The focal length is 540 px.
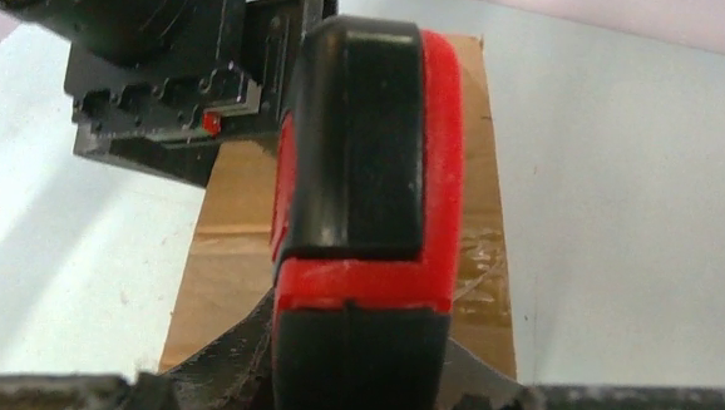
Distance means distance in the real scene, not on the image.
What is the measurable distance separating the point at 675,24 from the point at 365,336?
0.70 m

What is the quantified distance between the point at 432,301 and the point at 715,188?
21.55 inches

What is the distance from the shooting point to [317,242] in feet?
0.20

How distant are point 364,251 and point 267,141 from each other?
13.2 cm

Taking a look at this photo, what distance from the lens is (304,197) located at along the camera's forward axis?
0.07m

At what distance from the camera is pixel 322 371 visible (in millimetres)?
62

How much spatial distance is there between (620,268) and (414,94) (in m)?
0.45

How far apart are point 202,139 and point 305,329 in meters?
0.14

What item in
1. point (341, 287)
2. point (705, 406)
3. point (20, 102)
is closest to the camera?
point (705, 406)

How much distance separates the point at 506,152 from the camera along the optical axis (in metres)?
0.54

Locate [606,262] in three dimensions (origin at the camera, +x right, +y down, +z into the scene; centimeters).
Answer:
(20.6, 4.9, 46.4)

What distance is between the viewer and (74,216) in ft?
1.61

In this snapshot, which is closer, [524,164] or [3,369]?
[3,369]

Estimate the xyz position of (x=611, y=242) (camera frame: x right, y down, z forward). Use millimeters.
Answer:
(215, 33, 476)

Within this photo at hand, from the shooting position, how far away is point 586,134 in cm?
54.9

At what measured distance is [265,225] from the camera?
23.4 centimetres

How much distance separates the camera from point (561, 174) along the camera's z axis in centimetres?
51.9

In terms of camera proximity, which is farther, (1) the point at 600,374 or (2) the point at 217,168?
(1) the point at 600,374

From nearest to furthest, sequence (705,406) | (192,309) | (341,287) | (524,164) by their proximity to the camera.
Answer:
(705,406) < (341,287) < (192,309) < (524,164)

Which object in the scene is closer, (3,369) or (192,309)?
(192,309)

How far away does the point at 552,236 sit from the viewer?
479mm

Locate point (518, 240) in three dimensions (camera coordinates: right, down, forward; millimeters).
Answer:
(136, 31, 477)

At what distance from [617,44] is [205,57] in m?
0.58
